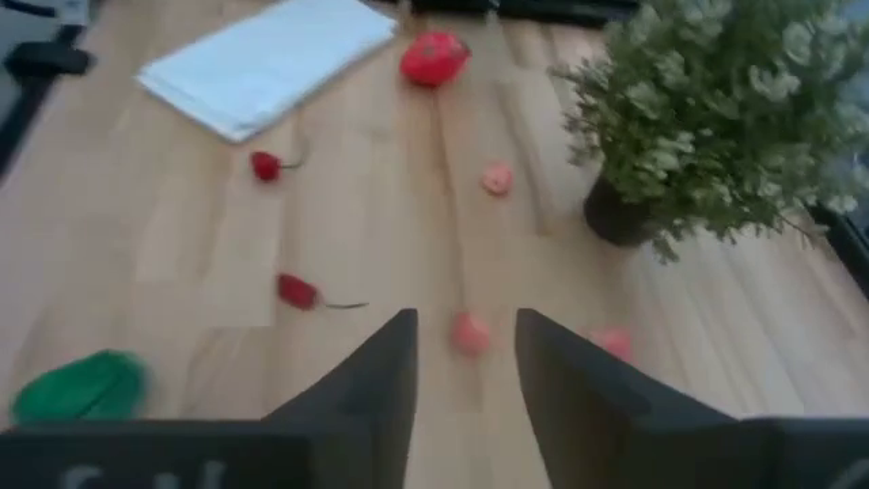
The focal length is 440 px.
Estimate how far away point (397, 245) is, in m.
0.349
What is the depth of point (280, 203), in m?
0.350
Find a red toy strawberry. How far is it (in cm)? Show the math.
Pixel: (436, 56)
Edge pixels: (414, 81), (454, 35)
Span in pixels = √((454 - 414)² + (81 - 35)²) = 61 px
Physical span ≈ 6.1 cm
Depth = focal length · physical span / span in pixels = 440 · 6.1 / 61 = 44.0 cm
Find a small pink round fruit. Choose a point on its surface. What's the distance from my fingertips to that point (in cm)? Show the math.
Where the fingertips would meet: at (472, 322), depth ≈ 10.9 cm
Small pink round fruit: at (469, 328), depth ≈ 32.0 cm
Ahead = object depth - fingertip depth = 32.0 - 10.9 = 21.1 cm
Right of the fingertips ≈ 1.8 cm
Down from the fingertips ≈ 4.0 cm
Total distance = √(ahead² + right² + down²) = √(21.1² + 1.8² + 4.0²) = 21.6 cm
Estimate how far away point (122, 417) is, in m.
0.231
